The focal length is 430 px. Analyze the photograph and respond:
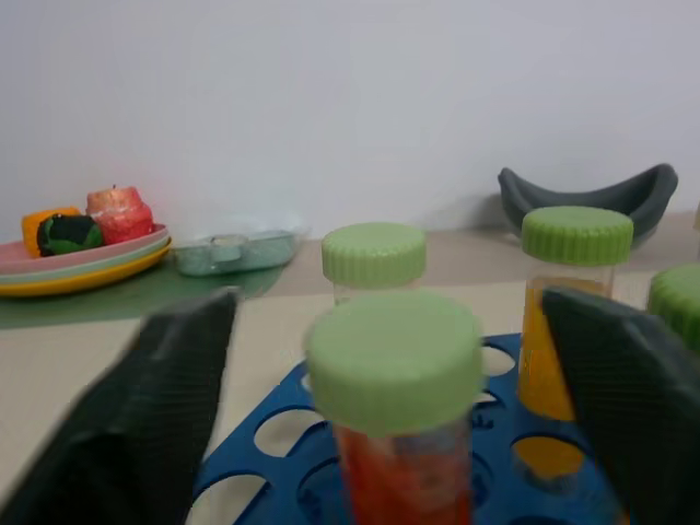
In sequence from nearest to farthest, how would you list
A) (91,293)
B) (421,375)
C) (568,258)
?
(421,375)
(568,258)
(91,293)

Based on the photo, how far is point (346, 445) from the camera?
86 millimetres

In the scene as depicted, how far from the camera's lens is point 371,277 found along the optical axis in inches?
5.24

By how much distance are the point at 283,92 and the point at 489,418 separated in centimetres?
47.1

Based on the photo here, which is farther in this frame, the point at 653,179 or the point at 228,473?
the point at 653,179

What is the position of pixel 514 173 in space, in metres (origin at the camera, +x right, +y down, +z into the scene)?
(0.197, -0.110, 0.519)

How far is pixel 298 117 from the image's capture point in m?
0.54

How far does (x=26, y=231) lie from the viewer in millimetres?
493

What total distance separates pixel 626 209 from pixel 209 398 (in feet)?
1.76

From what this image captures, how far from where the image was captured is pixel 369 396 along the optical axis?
0.243ft

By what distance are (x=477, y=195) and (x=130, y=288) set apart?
0.43 metres

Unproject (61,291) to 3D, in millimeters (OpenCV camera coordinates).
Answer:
(-283, 26, 424)

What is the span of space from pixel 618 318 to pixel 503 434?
0.314 ft

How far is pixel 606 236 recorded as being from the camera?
133 millimetres

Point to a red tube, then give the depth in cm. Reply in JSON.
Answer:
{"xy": [397, 480], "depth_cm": 8.4}

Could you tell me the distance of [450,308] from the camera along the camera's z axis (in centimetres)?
9.0

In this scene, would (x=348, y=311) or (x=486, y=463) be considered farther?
(x=486, y=463)

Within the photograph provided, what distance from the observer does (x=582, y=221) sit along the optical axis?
0.14m
